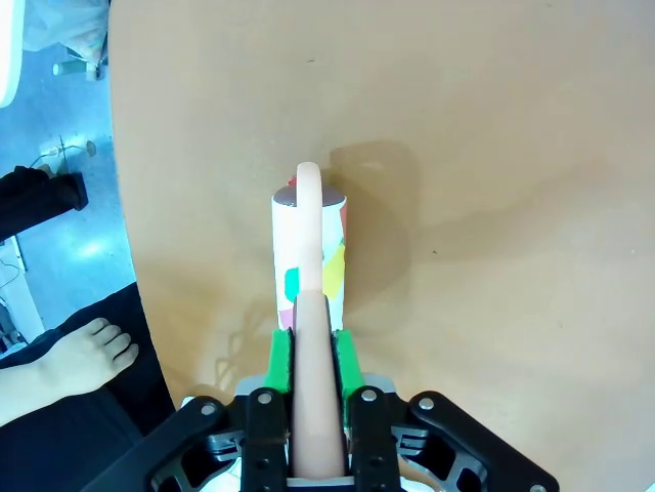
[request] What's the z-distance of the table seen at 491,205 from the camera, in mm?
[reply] I'd say 198 millimeters.
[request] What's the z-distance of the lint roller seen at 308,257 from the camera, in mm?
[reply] I'd say 159 millimeters.
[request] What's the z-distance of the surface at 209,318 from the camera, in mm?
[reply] I'd say 334 millimeters.
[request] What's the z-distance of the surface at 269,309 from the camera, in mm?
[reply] I'd say 299 millimeters.
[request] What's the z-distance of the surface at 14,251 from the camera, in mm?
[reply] I'd say 2222 millimeters.
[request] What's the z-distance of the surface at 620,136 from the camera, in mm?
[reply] I'd say 149 millimeters.
